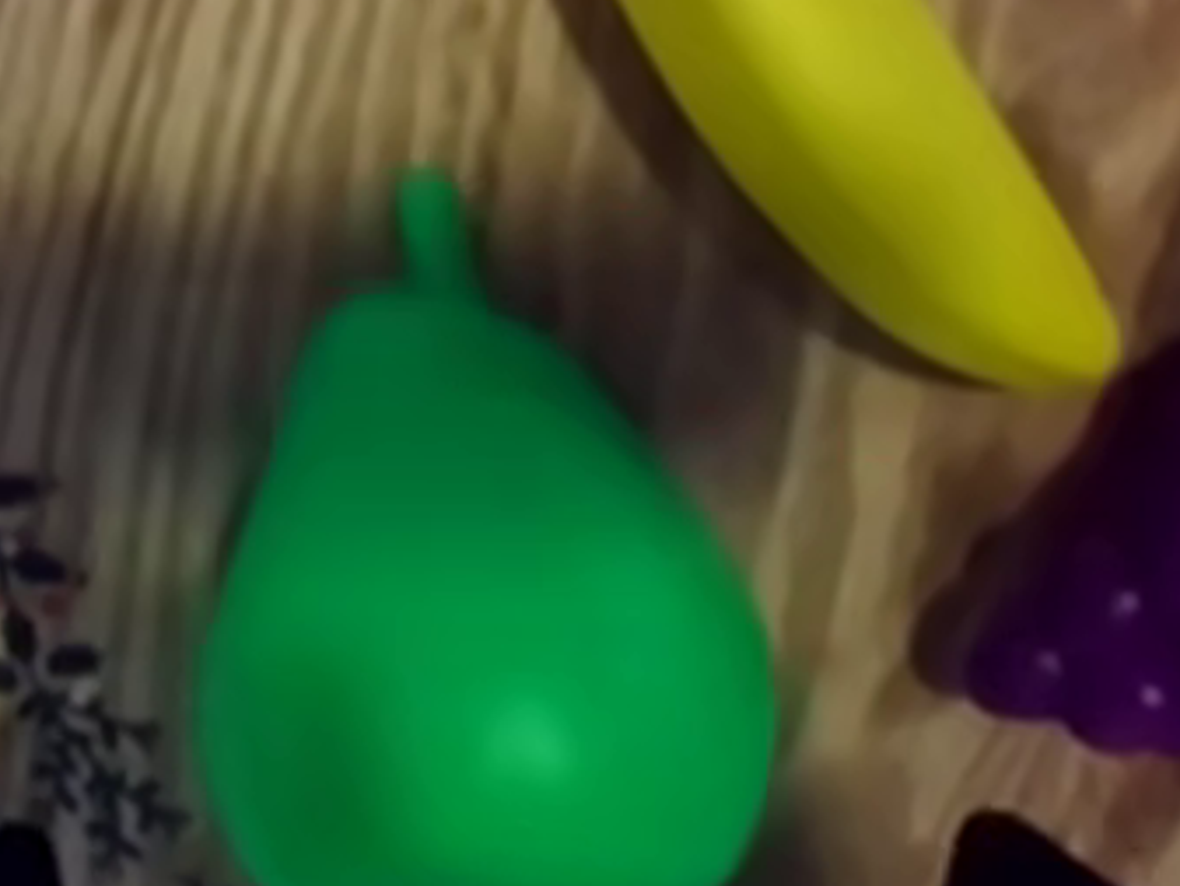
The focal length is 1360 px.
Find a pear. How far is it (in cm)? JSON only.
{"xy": [484, 670], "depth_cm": 13.6}
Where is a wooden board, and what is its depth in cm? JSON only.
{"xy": [120, 166], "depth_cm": 16.9}
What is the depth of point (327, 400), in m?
0.153
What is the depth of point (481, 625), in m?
0.136
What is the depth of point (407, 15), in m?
0.169
